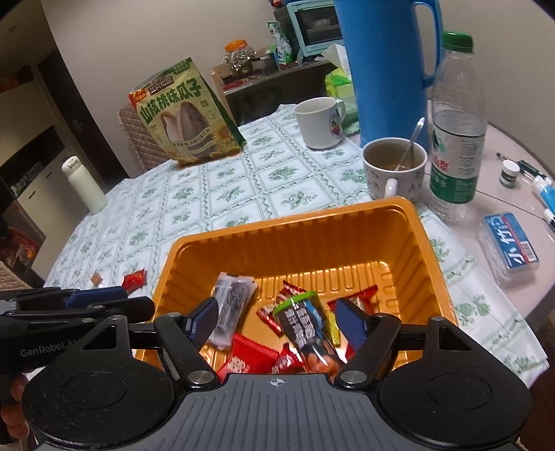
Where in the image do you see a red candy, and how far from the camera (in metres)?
[134,279], 0.357 metres

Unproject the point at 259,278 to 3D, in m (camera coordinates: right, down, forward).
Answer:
(-0.020, 0.046, 0.307)

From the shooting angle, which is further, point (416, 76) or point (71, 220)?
point (71, 220)

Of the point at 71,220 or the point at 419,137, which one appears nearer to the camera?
the point at 419,137

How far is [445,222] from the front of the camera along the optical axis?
0.279 meters

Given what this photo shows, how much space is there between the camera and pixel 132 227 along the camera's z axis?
19.76 inches

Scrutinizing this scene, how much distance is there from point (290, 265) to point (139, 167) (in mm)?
1527

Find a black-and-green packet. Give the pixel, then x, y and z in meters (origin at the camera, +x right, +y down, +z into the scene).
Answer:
(305, 323), at (0.026, 0.074, 0.223)

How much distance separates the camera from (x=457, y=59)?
0.480 ft

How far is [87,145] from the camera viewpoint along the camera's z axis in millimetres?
2457

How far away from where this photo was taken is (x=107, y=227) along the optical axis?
54.6 cm

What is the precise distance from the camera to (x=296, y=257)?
0.284 meters

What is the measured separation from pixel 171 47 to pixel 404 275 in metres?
1.466

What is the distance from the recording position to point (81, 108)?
2.136 m

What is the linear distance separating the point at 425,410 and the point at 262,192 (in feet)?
1.338

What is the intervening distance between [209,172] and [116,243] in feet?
0.840

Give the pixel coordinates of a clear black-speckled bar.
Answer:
(231, 305)

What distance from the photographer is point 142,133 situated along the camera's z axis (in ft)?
3.619

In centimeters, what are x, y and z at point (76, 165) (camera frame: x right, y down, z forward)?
(-56.1, -21.0, 54.9)

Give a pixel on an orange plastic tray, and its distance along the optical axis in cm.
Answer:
(288, 236), 27.0 cm

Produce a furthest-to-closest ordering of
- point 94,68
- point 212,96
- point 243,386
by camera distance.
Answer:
point 94,68 → point 212,96 → point 243,386

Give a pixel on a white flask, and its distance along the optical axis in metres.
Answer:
(83, 184), 0.580 metres

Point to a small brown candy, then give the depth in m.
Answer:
(96, 278), 0.400 m
